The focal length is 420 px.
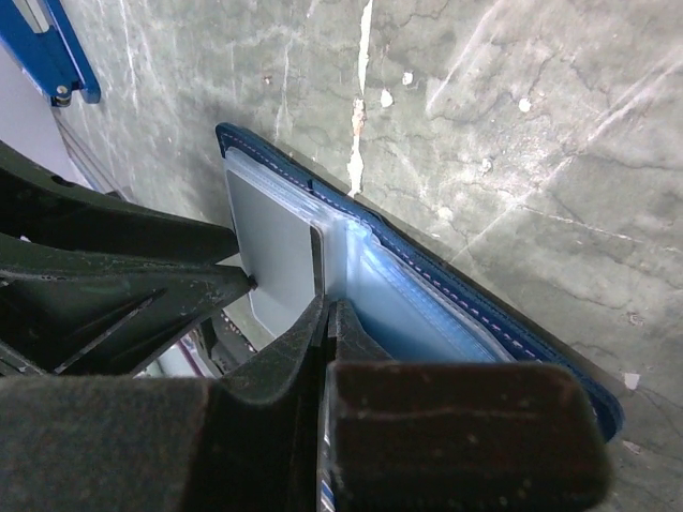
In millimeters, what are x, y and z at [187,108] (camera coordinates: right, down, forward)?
(-74, -70, 201)

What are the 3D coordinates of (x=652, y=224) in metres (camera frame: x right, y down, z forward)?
(0.052, -0.005, 0.069)

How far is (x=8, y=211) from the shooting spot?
0.173 m

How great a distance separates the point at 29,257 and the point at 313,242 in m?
0.096

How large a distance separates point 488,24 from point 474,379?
69 mm

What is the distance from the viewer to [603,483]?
3.1 centimetres

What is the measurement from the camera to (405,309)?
0.122 metres

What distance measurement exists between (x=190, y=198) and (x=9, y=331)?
0.124 metres

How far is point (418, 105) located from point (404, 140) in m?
0.010

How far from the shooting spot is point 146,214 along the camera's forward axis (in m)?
0.193

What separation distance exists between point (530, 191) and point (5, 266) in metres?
0.154

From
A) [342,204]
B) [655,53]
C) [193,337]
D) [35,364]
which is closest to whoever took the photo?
[655,53]

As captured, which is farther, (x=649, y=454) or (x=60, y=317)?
(x=60, y=317)

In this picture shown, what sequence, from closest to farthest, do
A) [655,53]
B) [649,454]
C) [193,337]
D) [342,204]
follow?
1. [655,53]
2. [649,454]
3. [342,204]
4. [193,337]

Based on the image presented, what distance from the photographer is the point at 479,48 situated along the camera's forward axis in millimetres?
79

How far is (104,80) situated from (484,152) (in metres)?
0.303

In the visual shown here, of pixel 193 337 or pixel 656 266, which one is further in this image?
pixel 193 337

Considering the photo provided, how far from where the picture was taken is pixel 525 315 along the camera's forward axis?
97 mm

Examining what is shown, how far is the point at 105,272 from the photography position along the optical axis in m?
0.155

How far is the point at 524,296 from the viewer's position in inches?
3.72

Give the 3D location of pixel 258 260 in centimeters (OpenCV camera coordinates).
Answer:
(-3.7, 0.2, 19.0)

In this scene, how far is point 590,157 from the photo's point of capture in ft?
0.236

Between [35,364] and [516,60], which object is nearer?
[516,60]
